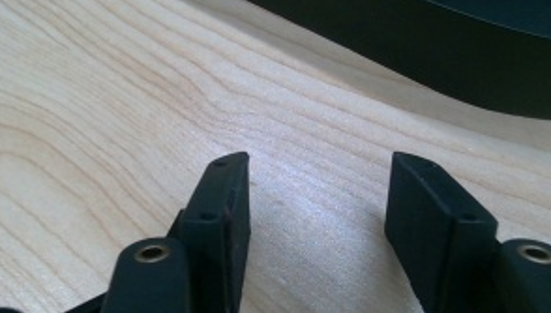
Of the pair the spot at pixel (458, 120) and the spot at pixel (379, 263), the one farther out is the spot at pixel (458, 120).
From the lens, the spot at pixel (265, 272) is about 0.103 meters away.
The direct distance between the spot at pixel (265, 272) and the spot at pixel (458, 120) works out to 0.076 meters.
The distance between the lens and the spot at pixel (473, 169) is 0.117 meters.
The spot at pixel (461, 113) sits 0.128 meters from the camera.
